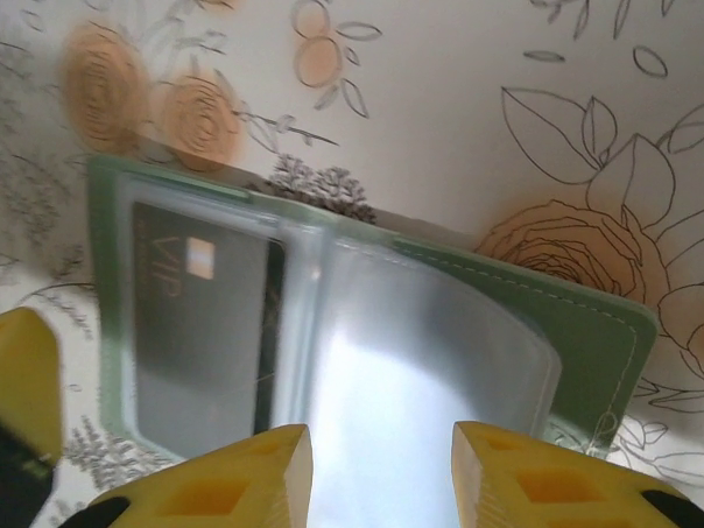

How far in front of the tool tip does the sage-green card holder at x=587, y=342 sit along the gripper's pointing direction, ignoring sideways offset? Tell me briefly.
Roughly 12 mm.
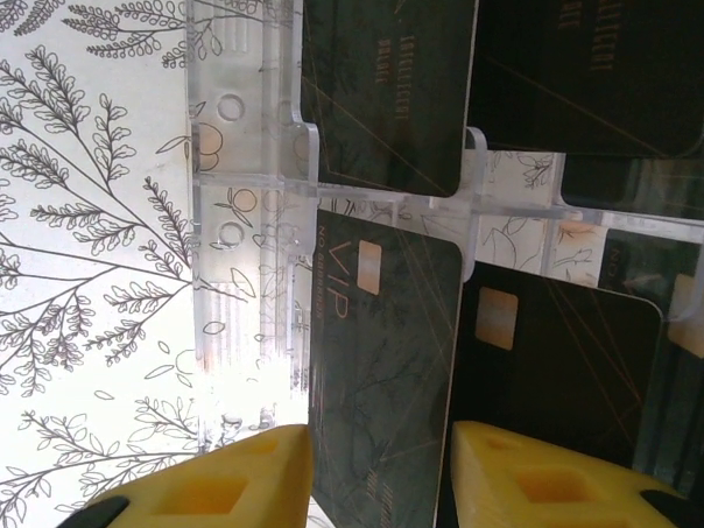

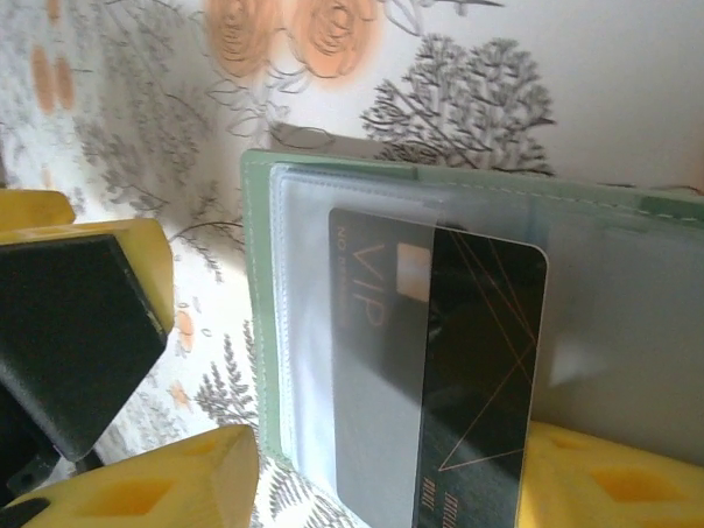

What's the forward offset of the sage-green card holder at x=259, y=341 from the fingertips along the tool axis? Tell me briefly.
About 59 mm.
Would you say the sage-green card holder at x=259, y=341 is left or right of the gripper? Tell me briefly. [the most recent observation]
Going by the photo, left.
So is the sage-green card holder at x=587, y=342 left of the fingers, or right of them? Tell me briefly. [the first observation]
Should be right.
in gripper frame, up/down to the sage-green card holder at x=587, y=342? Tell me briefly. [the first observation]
About 16 mm up.
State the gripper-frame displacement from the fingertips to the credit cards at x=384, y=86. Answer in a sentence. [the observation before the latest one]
Go 1 mm right, 67 mm up and 21 mm forward.
